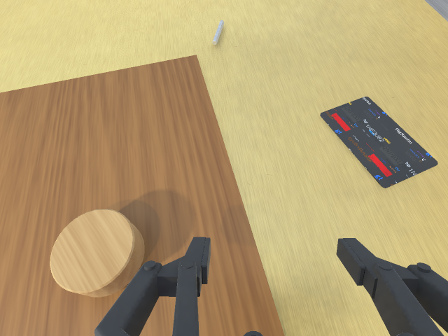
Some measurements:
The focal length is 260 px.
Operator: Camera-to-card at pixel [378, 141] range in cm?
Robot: 22.0
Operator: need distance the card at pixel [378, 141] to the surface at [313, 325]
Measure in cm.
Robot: 15.4
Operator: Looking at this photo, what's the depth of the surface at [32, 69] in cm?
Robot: 29.9
